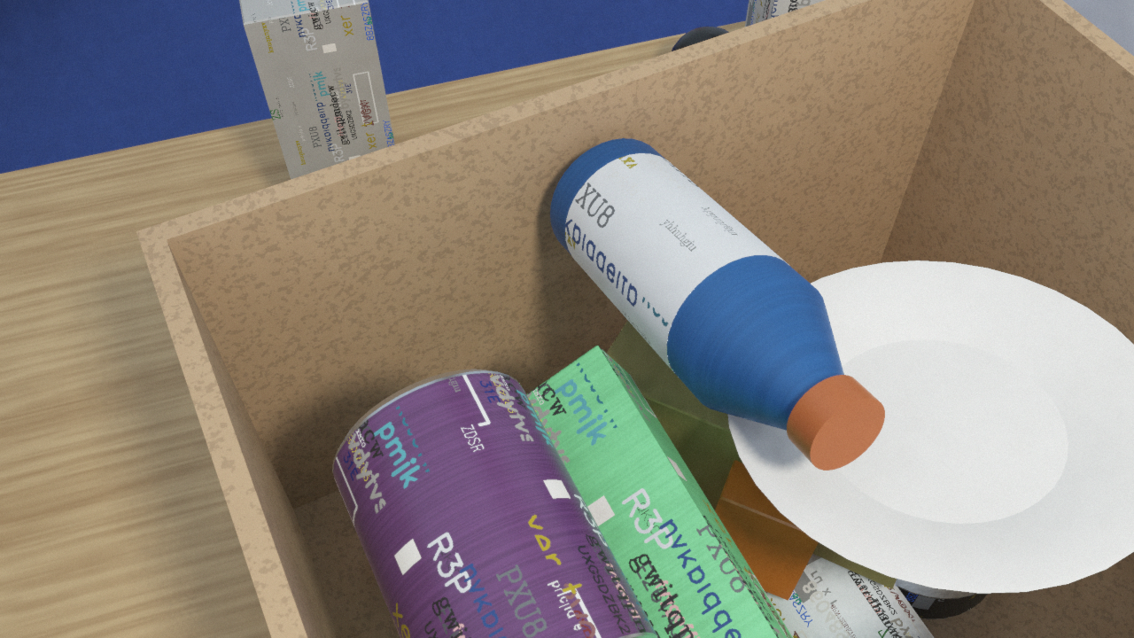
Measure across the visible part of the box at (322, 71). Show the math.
True size ≈ 6.4 cm
Endpoints: (264, 90), (377, 55)
Size in pixels = √((377 − 264)² + (90 − 55)²) = 118 px
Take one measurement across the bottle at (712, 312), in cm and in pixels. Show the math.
True size ≈ 5.6 cm
Endpoints: (664, 361), (773, 252)
Size in pixels = √((773 − 664)² + (361 − 252)²) = 154 px
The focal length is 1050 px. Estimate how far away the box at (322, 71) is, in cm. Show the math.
Distance = focal length × true size ÷ size in pixels = 1050 × 6.4 ÷ 118 = 56.9 cm
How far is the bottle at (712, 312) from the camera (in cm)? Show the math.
Distance = focal length × true size ÷ size in pixels = 1050 × 5.6 ÷ 154 = 38.2 cm
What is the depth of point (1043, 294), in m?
0.428
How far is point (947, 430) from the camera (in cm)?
39.9
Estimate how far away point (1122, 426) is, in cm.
38.2
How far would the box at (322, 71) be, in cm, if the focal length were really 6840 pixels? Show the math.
Distance = focal length × true size ÷ size in pixels = 6840 × 6.4 ÷ 118 = 371.0 cm
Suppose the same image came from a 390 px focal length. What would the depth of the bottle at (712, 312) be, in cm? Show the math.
Distance = focal length × true size ÷ size in pixels = 390 × 5.6 ÷ 154 = 14.2 cm
